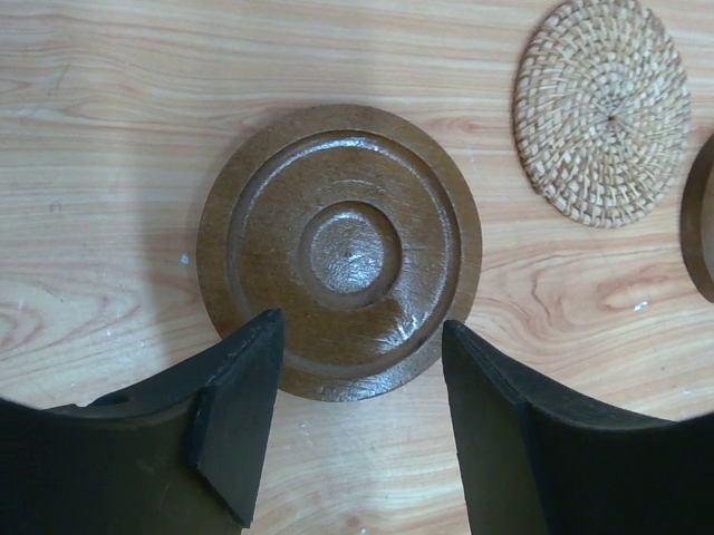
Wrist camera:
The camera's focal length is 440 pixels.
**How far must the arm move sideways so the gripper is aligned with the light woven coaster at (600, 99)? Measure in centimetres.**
11 centimetres to the right

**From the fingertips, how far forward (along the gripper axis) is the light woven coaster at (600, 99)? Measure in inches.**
4 inches

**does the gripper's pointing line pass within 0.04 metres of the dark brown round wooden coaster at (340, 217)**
Yes

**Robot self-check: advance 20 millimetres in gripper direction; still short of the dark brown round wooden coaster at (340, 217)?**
Yes

